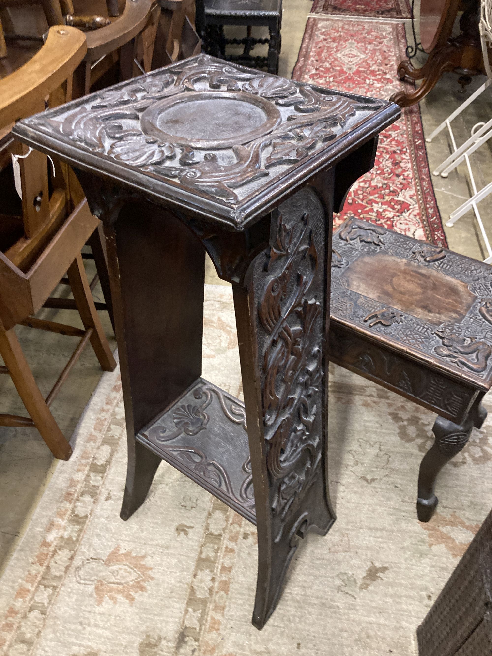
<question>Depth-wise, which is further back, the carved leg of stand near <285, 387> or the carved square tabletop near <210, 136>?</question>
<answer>The carved leg of stand</answer>
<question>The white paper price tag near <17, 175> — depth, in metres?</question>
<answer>1.210 metres</answer>
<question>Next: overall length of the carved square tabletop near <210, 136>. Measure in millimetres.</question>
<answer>481 millimetres</answer>
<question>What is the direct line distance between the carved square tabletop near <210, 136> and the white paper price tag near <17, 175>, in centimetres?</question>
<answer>43.2 centimetres</answer>
